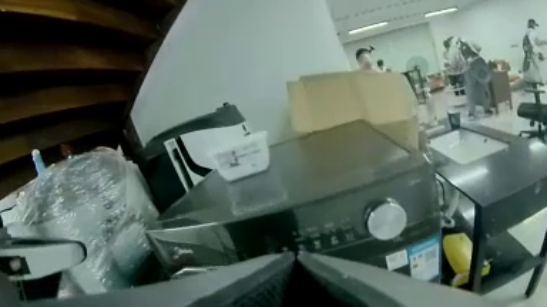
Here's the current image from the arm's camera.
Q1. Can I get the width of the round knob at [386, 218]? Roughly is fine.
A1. 6 cm

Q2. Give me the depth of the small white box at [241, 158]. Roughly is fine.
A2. 54 cm

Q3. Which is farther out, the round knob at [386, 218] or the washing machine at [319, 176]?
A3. The washing machine

